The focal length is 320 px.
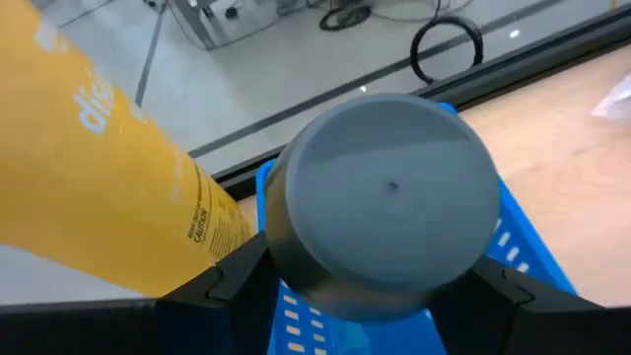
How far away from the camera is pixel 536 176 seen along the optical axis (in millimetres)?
202

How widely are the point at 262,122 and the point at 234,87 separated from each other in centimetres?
47.6

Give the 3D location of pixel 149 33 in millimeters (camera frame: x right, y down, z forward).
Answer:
(-1645, -1442, 3091)

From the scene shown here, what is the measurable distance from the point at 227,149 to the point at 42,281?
165.7 centimetres

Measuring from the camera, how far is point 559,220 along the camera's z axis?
0.183 metres

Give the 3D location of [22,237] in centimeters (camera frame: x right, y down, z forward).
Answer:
(-7.9, 1.5, 8.4)

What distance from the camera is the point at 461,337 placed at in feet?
0.258

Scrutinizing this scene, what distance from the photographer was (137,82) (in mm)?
2541

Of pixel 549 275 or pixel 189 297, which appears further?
pixel 549 275

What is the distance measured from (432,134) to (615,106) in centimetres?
22.0

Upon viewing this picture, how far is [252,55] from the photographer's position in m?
2.175

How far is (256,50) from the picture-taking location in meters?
2.196

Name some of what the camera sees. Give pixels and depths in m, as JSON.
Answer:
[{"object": "grey round toiletry", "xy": [390, 197], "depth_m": 0.063}, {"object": "blue tray", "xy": [523, 256], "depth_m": 0.131}]

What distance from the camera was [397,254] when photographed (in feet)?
0.199

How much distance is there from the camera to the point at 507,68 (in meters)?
0.240

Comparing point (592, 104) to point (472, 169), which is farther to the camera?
point (592, 104)

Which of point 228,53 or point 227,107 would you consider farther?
point 228,53

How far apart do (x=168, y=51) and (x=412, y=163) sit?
10.248ft
